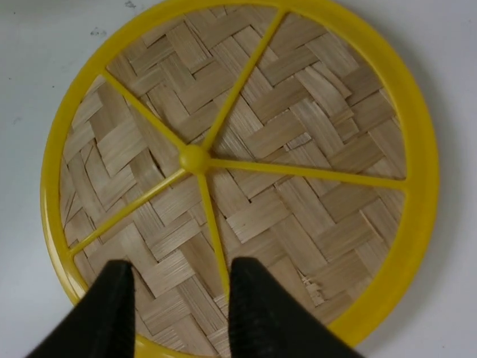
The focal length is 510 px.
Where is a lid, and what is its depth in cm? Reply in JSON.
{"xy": [288, 136], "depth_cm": 26.7}
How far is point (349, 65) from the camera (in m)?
0.273
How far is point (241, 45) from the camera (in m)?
0.294
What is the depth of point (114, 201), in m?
0.301
